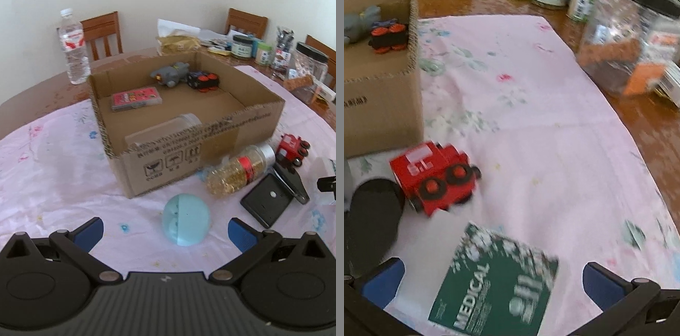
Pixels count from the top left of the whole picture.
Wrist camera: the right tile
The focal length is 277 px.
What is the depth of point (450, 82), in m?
0.272
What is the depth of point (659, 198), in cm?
22.5
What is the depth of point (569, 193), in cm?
21.6
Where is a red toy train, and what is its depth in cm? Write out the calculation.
Position in the image: (436, 176)
Endpoints: (405, 194), (469, 158)
Size in pixels = √((469 - 405)² + (194 - 158)²) = 73 px
Actual size ≈ 5.1 cm
Distance = focal length × actual size / size in pixels = 277 × 5.1 / 73 = 19.4 cm
